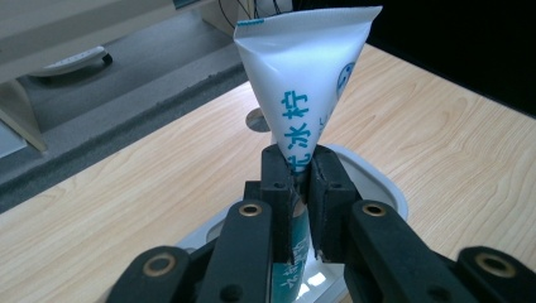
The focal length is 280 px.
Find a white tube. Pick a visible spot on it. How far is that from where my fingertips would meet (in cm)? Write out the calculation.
Where the fingertips would meet: pixel (291, 169), depth ~ 11.4 cm
White tube: pixel (300, 47), depth ~ 7.6 cm
Ahead = object depth - fingertip depth = 7.6 - 11.4 = -3.8 cm
Right of the fingertips ~ -0.1 cm
Down from the fingertips ~ -3.6 cm
Total distance = sqrt(ahead**2 + right**2 + down**2) = sqrt((-3.8)**2 + (-0.1)**2 + (-3.6)**2) = 5.2 cm
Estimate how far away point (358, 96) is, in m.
0.39
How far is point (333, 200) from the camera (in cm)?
7.7
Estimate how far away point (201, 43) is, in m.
1.68
